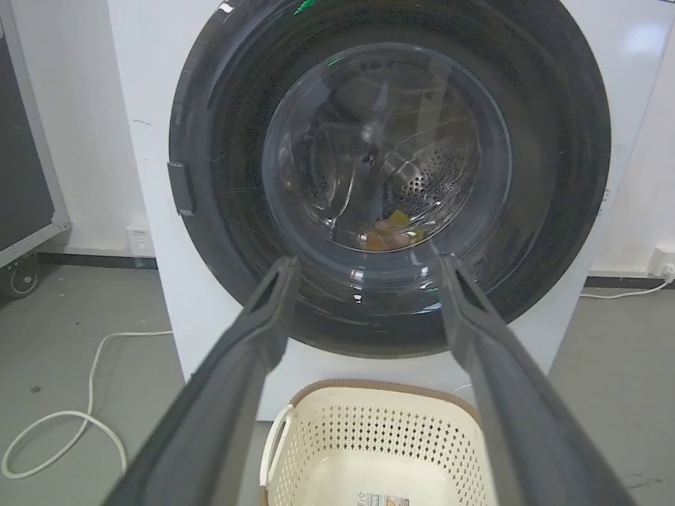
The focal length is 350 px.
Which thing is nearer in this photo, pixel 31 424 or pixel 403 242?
pixel 403 242

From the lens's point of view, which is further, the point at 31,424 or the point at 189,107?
the point at 31,424

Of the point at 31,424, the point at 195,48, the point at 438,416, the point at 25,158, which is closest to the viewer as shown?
the point at 195,48

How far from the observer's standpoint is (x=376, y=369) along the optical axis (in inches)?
22.24

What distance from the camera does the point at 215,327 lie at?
0.545m

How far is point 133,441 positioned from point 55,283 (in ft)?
2.407

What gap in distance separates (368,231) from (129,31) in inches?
14.13

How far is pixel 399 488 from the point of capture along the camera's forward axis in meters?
0.553

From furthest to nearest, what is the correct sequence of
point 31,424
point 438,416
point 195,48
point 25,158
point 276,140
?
1. point 25,158
2. point 31,424
3. point 438,416
4. point 276,140
5. point 195,48

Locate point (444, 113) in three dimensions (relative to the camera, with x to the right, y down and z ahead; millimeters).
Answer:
(129, -169, 400)

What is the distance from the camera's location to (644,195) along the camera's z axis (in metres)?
0.919

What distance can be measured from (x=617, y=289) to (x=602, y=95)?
40.15 inches

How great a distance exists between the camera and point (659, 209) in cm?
93.5

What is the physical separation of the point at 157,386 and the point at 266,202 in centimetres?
53.4

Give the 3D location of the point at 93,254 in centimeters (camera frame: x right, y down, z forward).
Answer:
(-79.1, 0.3, 117.3)

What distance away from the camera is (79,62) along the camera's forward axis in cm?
90.9

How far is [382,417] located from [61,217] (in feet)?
3.655

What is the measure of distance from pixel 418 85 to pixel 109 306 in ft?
3.349

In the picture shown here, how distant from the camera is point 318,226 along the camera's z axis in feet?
1.618

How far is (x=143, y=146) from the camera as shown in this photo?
426 millimetres

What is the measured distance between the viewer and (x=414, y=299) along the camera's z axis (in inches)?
18.42

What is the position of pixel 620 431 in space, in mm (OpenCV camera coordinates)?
(565, 361, 623)

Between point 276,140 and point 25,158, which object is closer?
point 276,140
